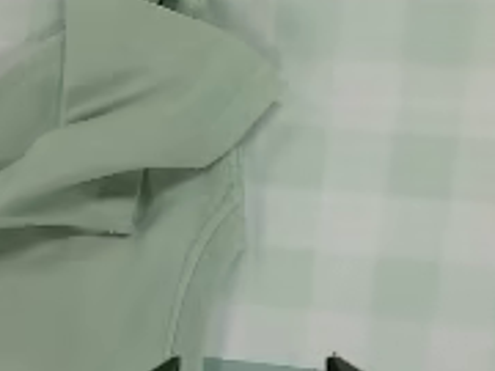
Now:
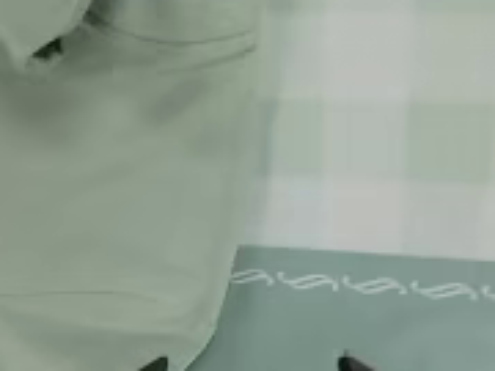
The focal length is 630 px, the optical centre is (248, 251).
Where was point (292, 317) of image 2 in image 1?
out of view
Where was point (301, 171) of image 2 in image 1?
[289, 304]
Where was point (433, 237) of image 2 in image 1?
[387, 361]
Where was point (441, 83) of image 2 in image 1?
[394, 247]
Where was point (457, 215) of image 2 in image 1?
[406, 345]
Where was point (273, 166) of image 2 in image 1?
[268, 299]
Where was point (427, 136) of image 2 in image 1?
[384, 284]
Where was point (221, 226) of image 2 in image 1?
[222, 344]
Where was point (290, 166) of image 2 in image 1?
[281, 299]
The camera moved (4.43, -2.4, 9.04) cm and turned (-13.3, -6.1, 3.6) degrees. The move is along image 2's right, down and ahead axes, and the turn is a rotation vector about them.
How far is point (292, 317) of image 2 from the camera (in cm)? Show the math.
Match in image 1: out of view, so can't triangulate
Depth ≈ 35.7 cm
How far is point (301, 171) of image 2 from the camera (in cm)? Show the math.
Match in image 1: (289, 304)
Lens distortion: small
Without the rotation = (289, 304) rotated by (13.3, 6.1, -3.6) degrees = (357, 152)
Parallax in x = 357 − 301 = 56 px
Pixels from centre = 357 − 248 = 109 px
Depth = (focal length × move right − pixels from centre × move ahead) / parallax = (630 × 4.43 − 109 × 9.04) / 56 = (2790.9 − 985.36) / 56 = 1805.54 / 56 = 32.2 cm
